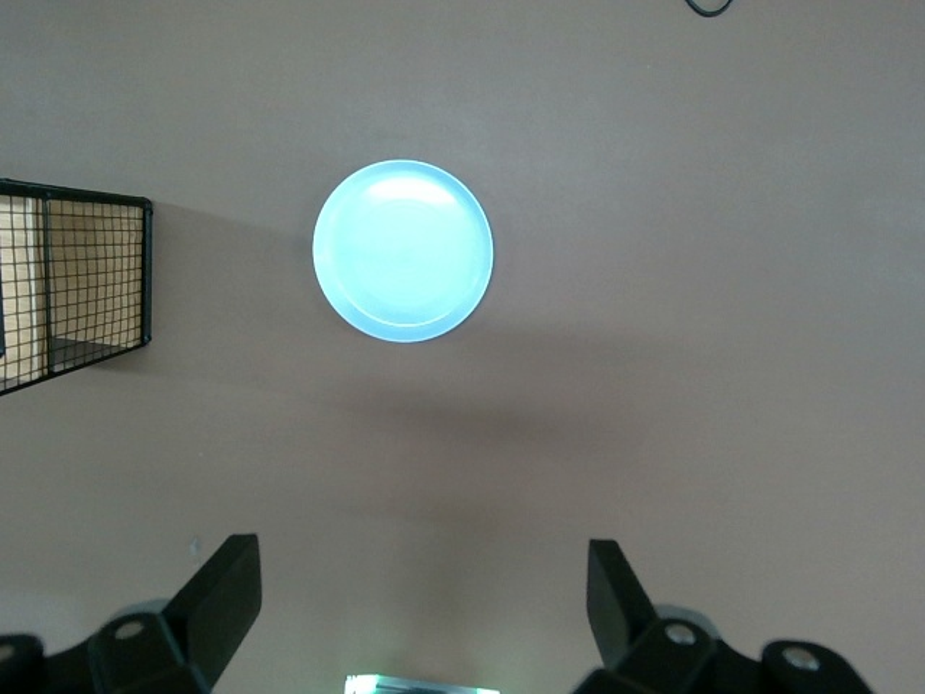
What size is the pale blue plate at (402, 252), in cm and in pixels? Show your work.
Actual size: about 18.6 cm
Edges: (402, 161), (402, 341)
Apparent size = 341 - 161 = 180 px
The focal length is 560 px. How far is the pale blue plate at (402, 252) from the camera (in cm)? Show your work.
Depth = focal length * actual size / apparent size = 560 * 18.6 / 180 = 57.9 cm
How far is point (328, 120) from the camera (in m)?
0.566
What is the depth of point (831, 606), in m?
0.674
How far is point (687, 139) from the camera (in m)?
0.563
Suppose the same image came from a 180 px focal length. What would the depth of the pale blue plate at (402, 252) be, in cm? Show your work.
Depth = focal length * actual size / apparent size = 180 * 18.6 / 180 = 18.6 cm
